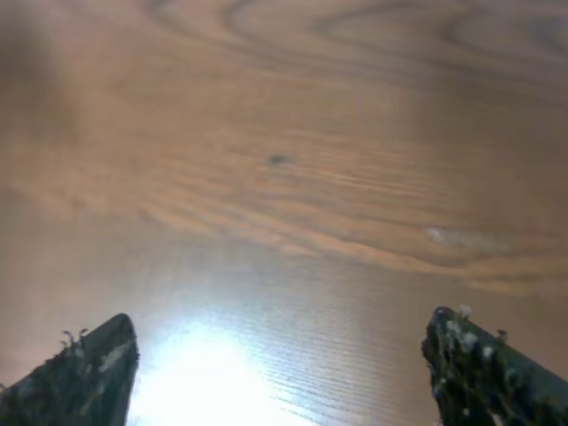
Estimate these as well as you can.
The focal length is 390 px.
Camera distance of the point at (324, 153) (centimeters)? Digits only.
40.8
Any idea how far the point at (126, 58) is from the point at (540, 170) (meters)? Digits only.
0.462
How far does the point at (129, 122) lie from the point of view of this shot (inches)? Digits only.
17.0
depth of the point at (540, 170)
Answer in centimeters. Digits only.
38.7
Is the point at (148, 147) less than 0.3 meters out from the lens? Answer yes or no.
no
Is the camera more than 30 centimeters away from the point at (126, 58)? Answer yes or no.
yes
